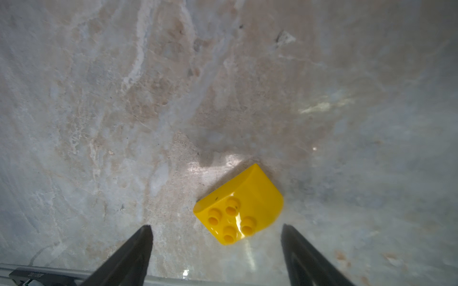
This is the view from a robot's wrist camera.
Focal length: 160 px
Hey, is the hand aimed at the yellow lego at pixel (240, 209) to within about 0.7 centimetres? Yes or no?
no
